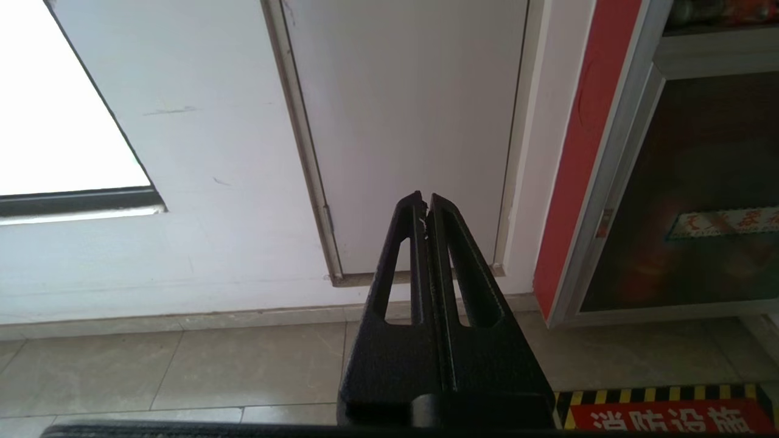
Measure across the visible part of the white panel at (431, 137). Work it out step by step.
True size ≈ 50.7 cm
Edges: (312, 137), (509, 137)
Size in pixels = 509 − 312 = 197 px
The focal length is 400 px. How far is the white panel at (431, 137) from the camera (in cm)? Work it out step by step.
Depth = focal length × true size / size in pixels = 400 × 50.7 / 197 = 102.9 cm
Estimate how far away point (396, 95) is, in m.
0.951
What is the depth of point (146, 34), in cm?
83.4
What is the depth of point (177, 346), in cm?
142.2
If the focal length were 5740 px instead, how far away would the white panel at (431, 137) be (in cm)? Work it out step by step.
Depth = focal length × true size / size in pixels = 5740 × 50.7 / 197 = 1477.2 cm
